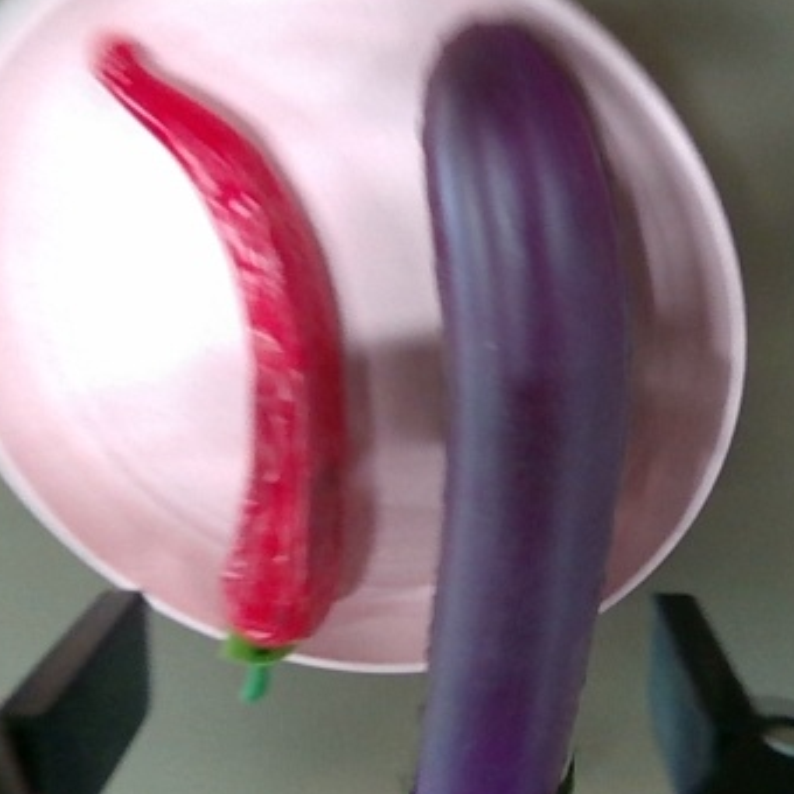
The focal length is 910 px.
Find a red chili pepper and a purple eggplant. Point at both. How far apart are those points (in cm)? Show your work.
Red chili pepper: pixel (281, 570), depth: about 24.0 cm
Purple eggplant: pixel (514, 171), depth: about 17.2 cm
Difference in the image plane: about 11.4 cm
Depth difference = 24.0 - 17.2 = 6.8 cm
Total distance = sqrt(difference in the image plane^2 + depth difference^2) = sqrt(11.4^2 + 6.8^2) = 13.3 cm
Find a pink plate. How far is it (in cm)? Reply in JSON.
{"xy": [85, 318], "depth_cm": 23.8}
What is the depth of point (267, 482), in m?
0.237
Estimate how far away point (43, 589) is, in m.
0.303
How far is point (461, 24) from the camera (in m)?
0.198
